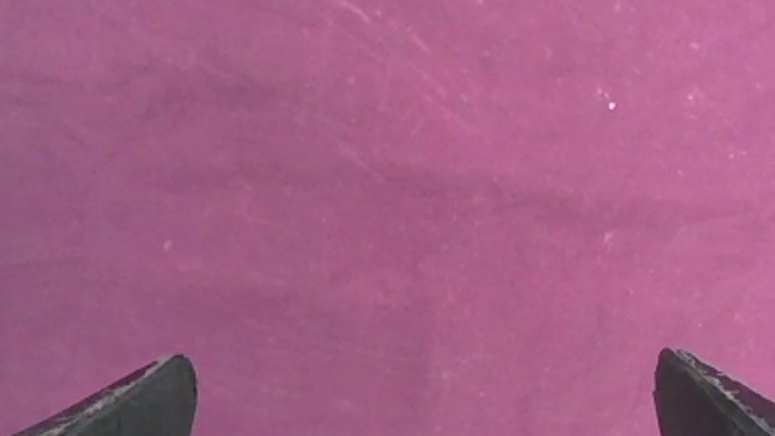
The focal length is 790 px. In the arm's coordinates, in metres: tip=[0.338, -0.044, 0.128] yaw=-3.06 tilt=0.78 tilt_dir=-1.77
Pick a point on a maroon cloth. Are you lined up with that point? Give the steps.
Maroon cloth: at (418, 81)
Where the gripper would land, going straight down: (346, 273)
Error right in the picture ≈ 0.024 m
Error up in the picture ≈ 0.061 m
Picture right, in the arm's axes = (cos(yaw), sin(yaw)) = (cos(-3.06), sin(-3.06)) = (-0.997, -0.082)
Picture up, in the arm's axes = (-sin(yaw), cos(yaw)) = (0.082, -0.997)
Move = error right × picture right + error up × picture up = 0.024 × (-0.997, -0.082) + 0.061 × (0.082, -0.997) = (-0.019, -0.063) m
Target = tip + move = (0.338, -0.044) + (-0.019, -0.063) = (0.319, -0.107) m
Length of the move = √((-0.019)² + (-0.063)²) = 0.066 m
Lined up (within 0.02 m)? 0.066 ≥ 0.02, so no
